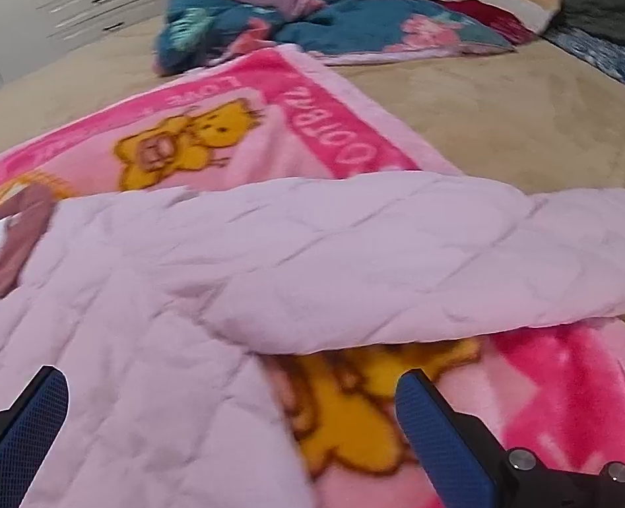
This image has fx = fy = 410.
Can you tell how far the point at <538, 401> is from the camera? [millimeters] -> 213
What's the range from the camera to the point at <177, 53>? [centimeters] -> 72
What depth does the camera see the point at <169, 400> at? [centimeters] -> 21
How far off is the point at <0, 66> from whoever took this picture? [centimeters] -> 173
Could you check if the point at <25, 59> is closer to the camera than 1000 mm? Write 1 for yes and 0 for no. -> 0
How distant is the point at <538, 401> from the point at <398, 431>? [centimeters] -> 9
